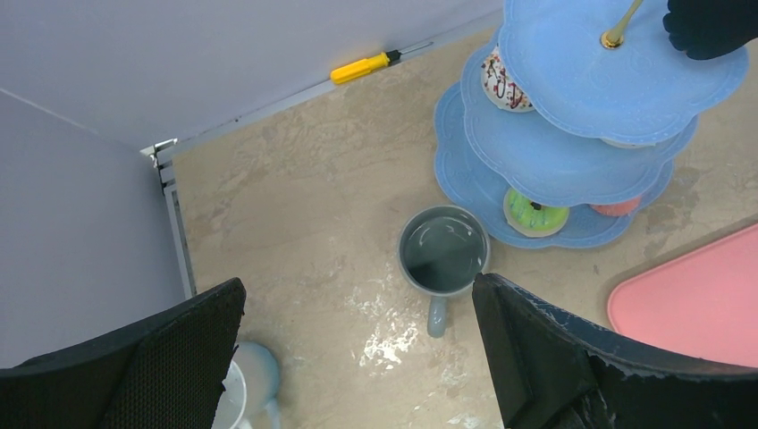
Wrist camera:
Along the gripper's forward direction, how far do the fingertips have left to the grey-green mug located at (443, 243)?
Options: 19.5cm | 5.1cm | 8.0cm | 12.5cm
19.5cm
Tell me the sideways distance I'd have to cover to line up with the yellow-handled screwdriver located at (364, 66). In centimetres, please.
left: 2.0cm
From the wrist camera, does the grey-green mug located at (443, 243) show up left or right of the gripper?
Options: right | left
right
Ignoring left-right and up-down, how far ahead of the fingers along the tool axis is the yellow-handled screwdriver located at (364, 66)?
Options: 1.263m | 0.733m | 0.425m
0.425m
